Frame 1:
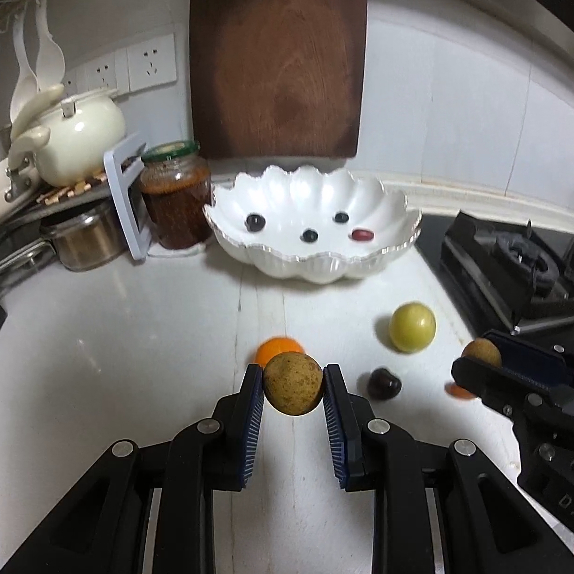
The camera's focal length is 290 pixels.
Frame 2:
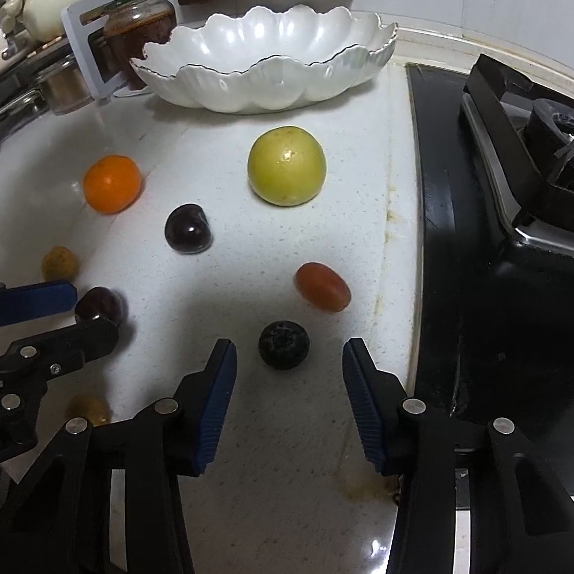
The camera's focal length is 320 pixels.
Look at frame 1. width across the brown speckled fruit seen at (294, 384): 0.02 meters
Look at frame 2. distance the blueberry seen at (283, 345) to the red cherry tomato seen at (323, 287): 0.03 meters
